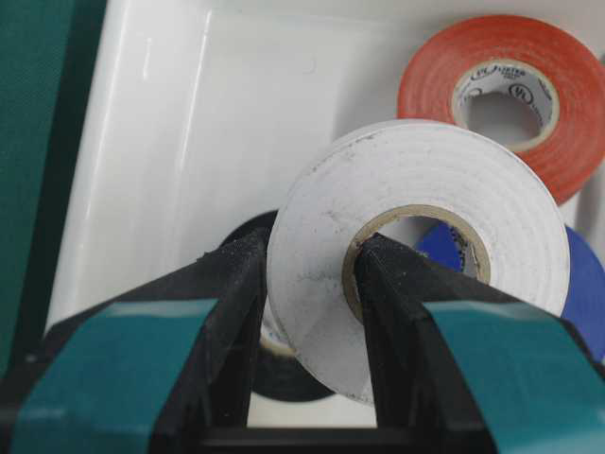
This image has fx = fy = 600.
Depth reading at the spot at pixel (287, 50)?
A) 1640 millimetres
B) 473 millimetres
C) 881 millimetres
D) 254 millimetres
Answer:
D) 254 millimetres
Is the spot at pixel (388, 254) farther from the camera than the spot at pixel (534, 143), or is it the other way around?
A) the spot at pixel (388, 254)
B) the spot at pixel (534, 143)
Answer:
B) the spot at pixel (534, 143)
How much distance lies between the spot at pixel (388, 254) and the spot at pixel (62, 23), point to point?
A) 186 millimetres
B) 99 millimetres
Answer:
A) 186 millimetres
What is the distance between the camera and the spot at pixel (538, 69)?
A) 417 millimetres
B) 220 millimetres
Answer:
B) 220 millimetres
What's the depth to the spot at pixel (262, 82)?
A) 253 millimetres
B) 450 millimetres
Answer:
A) 253 millimetres
Please tell me the depth of the spot at pixel (290, 73) as seen from the camera.
A) 1088 millimetres
B) 524 millimetres
C) 2255 millimetres
D) 253 millimetres
Answer:
D) 253 millimetres
